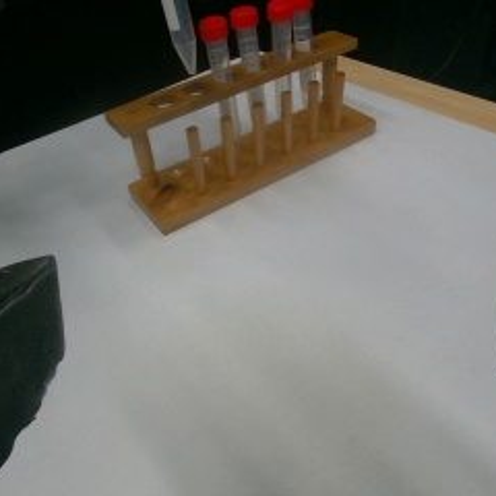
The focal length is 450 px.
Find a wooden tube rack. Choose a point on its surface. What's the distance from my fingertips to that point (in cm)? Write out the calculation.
Where the fingertips would meet: at (270, 273), depth: about 11.2 cm
Wooden tube rack: at (182, 191), depth: about 38.2 cm
Ahead = object depth - fingertip depth = 38.2 - 11.2 = 27.0 cm
Right of the fingertips: about -5.3 cm
Down from the fingertips: about -5.4 cm
Straight-line distance = sqrt(ahead^2 + right^2 + down^2) = sqrt(27.0^2 + (-5.3)^2 + (-5.4)^2) = 28.0 cm
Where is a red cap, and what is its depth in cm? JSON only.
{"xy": [211, 25], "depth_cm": 33.4}
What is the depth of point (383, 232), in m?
0.343
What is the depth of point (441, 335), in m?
0.272
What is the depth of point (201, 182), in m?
0.371
